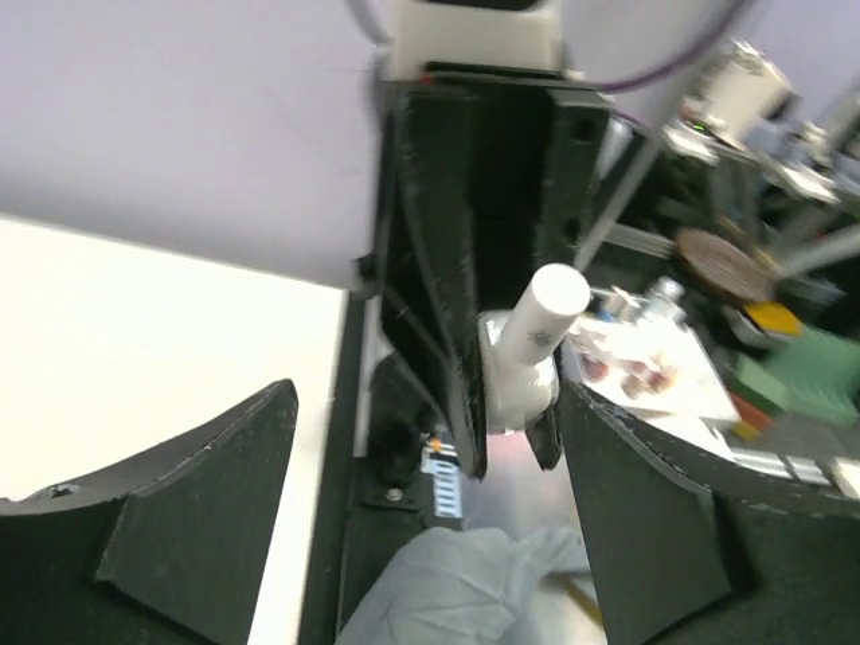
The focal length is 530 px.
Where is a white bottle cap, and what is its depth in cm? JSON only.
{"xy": [556, 296], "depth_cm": 13.9}
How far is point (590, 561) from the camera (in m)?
0.12
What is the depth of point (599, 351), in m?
0.82
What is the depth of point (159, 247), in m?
0.82
